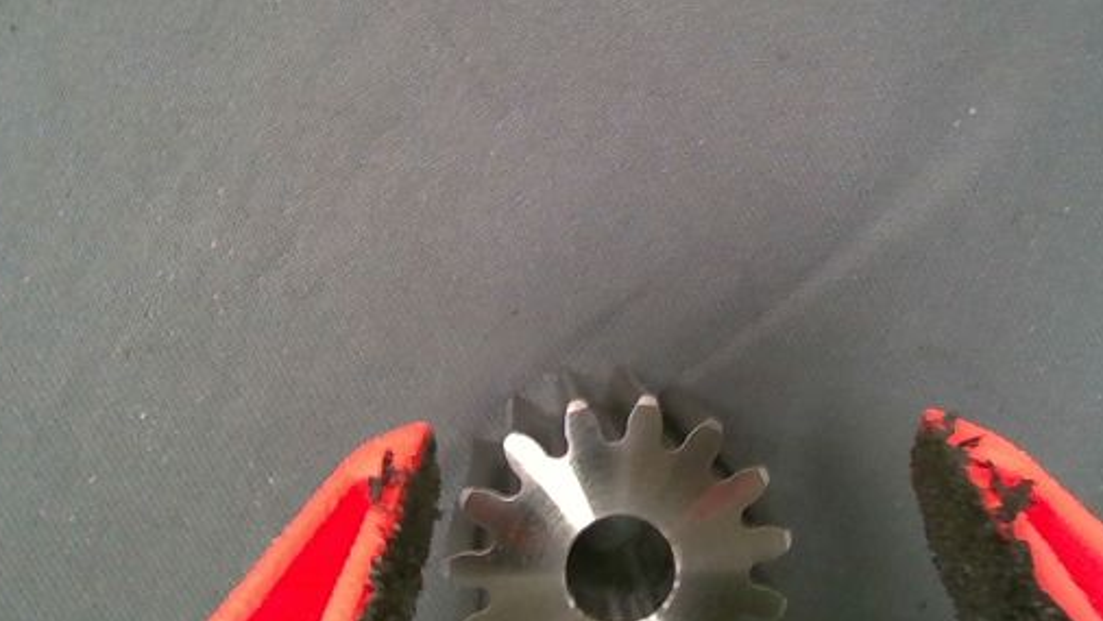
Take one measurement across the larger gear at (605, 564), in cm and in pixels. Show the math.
True size: about 3.5 cm
Edges: (468, 551), (750, 578)
Size in the image = sqrt((750 - 468)^2 + (578 - 551)^2) = 283 px
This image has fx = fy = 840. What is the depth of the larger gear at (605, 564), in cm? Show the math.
Depth = focal length * true size / size in the image = 840 * 3.5 / 283 = 10.4 cm
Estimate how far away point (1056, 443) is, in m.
0.149
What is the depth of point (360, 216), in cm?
14.1
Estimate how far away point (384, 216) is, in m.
0.141
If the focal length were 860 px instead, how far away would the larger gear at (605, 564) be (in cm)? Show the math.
Depth = focal length * true size / size in the image = 860 * 3.5 / 283 = 10.6 cm
